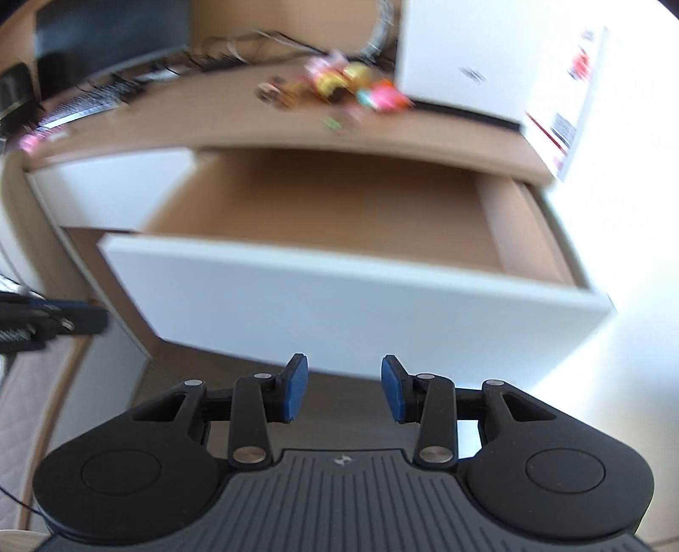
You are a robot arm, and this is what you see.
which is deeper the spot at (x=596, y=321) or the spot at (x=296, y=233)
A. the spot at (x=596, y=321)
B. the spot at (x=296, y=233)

B.

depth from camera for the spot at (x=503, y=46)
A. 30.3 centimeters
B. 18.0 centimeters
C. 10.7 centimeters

A.

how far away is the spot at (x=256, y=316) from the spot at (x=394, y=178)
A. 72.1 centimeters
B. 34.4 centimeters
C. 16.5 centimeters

B.

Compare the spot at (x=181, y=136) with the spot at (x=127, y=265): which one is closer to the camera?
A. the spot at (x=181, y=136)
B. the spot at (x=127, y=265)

B.

